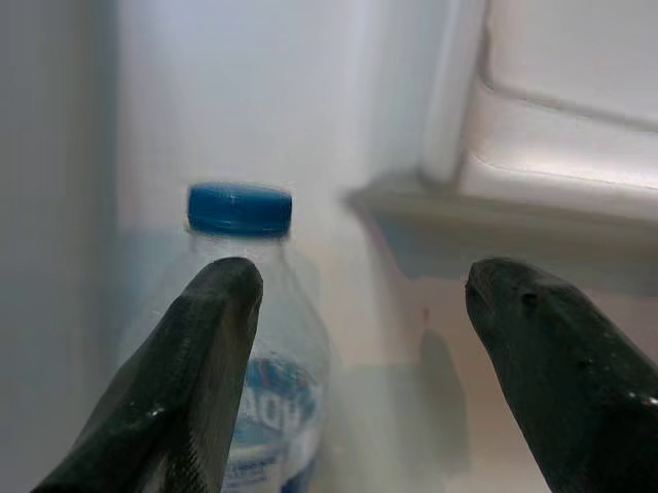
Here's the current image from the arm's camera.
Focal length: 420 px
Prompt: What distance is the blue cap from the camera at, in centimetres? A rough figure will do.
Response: 11

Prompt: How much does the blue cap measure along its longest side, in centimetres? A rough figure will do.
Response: 3

